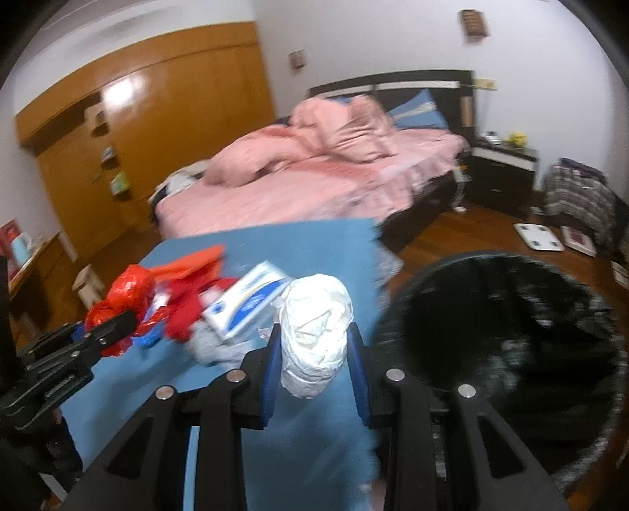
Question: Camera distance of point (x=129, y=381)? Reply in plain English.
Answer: Point (x=129, y=381) is at a depth of 23.9 cm.

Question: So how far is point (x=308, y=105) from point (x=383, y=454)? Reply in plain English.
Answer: The straight-line distance between point (x=308, y=105) and point (x=383, y=454) is 149.9 cm.

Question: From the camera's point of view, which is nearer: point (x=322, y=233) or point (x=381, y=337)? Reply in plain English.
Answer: Between point (x=381, y=337) and point (x=322, y=233), the nearer to the camera turns out to be point (x=381, y=337).

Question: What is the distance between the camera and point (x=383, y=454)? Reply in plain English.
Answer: The depth of point (x=383, y=454) is 16.0 cm.

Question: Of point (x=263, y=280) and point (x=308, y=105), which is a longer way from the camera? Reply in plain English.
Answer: Between point (x=308, y=105) and point (x=263, y=280), the one that lies farther from the camera is point (x=308, y=105).

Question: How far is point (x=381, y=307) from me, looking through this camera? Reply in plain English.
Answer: The camera sees point (x=381, y=307) at a depth of 30.1 cm.

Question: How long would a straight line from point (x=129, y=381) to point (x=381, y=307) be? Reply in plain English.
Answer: distance from point (x=129, y=381) to point (x=381, y=307) is roughly 36.9 cm

